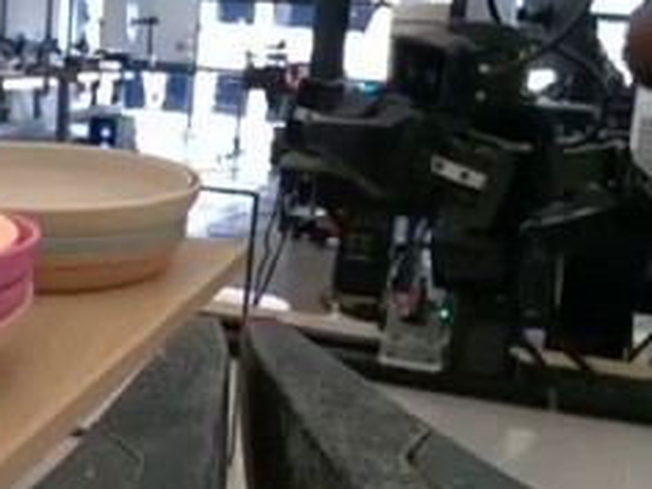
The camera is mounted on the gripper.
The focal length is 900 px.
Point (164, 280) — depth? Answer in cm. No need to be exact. 46cm
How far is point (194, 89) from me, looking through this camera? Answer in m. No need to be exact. 4.45m
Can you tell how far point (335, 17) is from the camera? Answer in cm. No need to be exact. 111cm
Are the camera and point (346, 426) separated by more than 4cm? yep
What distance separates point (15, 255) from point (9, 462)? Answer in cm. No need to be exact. 6cm
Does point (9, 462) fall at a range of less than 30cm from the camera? yep
